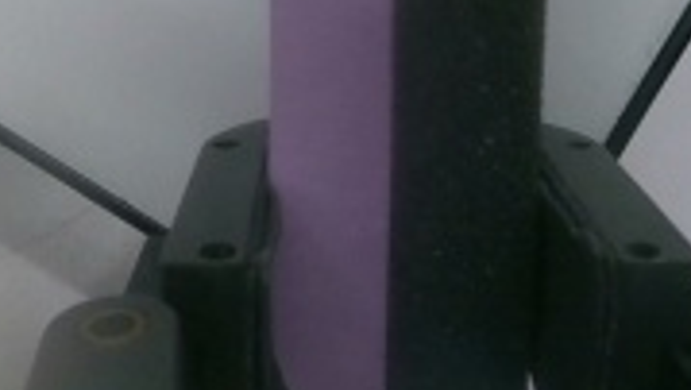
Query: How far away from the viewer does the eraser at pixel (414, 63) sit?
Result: roughly 0.083 metres
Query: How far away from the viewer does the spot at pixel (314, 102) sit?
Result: roughly 0.084 metres
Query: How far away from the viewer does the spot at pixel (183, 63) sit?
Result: roughly 0.135 metres
